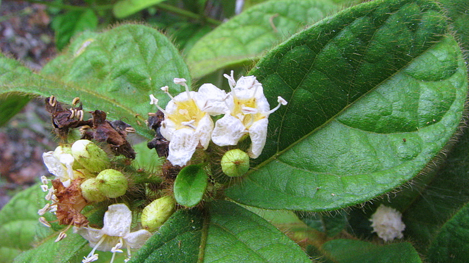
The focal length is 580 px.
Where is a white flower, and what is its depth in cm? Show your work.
Location: (190, 120)
Endpoints: (171, 162), (205, 84)
Apparent span = sqrt((205 - 171)^2 + (162 - 84)^2) = 85 px
Actual span ≈ 1.4 cm
Depth = focal length * actual span / apparent span = 580 * 1.4 / 85 = 9.6 cm
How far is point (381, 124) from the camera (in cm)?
10.0
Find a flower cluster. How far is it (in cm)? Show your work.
Location: (216, 102)
Endpoints: (160, 129), (286, 102)
Apparent span = sqrt((286 - 160)^2 + (129 - 102)^2) = 129 px
Actual span ≈ 2.2 cm
Depth = focal length * actual span / apparent span = 580 * 2.2 / 129 = 9.9 cm
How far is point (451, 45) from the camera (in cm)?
9.9
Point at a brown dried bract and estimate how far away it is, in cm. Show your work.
Location: (111, 134)
Endpoints: (91, 112), (135, 156)
Apparent span = sqrt((135 - 91)^2 + (156 - 112)^2) = 62 px
Actual span ≈ 1.1 cm
Depth = focal length * actual span / apparent span = 580 * 1.1 / 62 = 10.3 cm
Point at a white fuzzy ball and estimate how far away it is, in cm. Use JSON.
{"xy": [387, 223], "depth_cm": 13.0}
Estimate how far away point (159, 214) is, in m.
0.100
